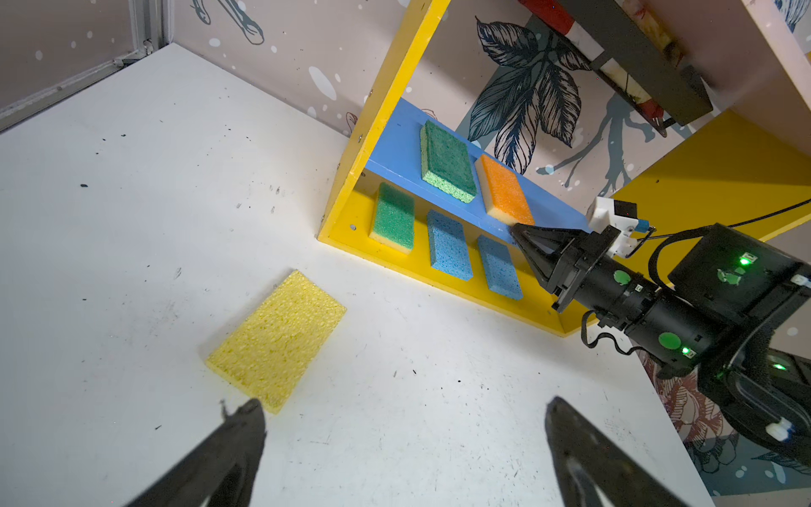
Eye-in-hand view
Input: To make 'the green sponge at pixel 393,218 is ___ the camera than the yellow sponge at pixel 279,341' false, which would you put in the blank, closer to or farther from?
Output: Closer to.
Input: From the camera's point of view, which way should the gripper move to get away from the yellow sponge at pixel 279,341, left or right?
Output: Right.
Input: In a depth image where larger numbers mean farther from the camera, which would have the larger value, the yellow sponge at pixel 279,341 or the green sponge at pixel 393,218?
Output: The green sponge.
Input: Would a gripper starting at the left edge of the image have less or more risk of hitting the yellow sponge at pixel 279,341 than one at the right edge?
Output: More.
